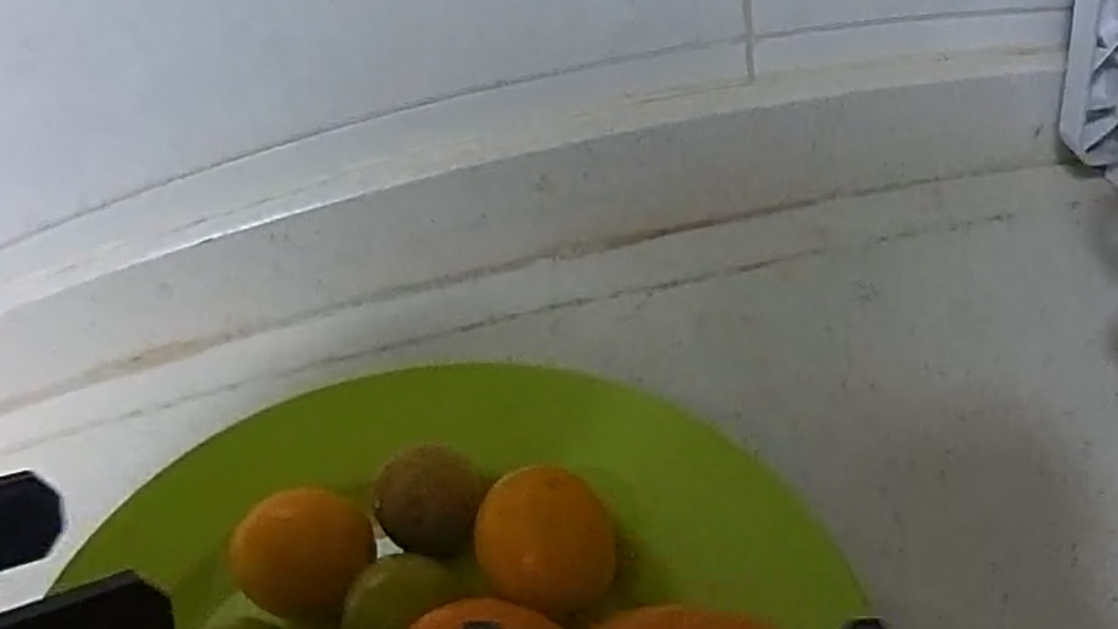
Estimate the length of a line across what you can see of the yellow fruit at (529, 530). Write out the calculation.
Real size ~ 3.3 cm
Endpoints: (478, 510), (616, 565)
Size in the image = sqrt((616 - 478)**2 + (565 - 510)**2) = 149 px
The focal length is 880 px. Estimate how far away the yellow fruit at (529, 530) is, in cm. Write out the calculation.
Depth = focal length * real size / size in the image = 880 * 3.3 / 149 = 19.5 cm
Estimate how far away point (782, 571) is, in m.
0.188
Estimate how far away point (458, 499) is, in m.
0.203
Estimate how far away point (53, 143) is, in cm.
24.7
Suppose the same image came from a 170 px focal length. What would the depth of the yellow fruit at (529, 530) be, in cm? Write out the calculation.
Depth = focal length * real size / size in the image = 170 * 3.3 / 149 = 3.8 cm
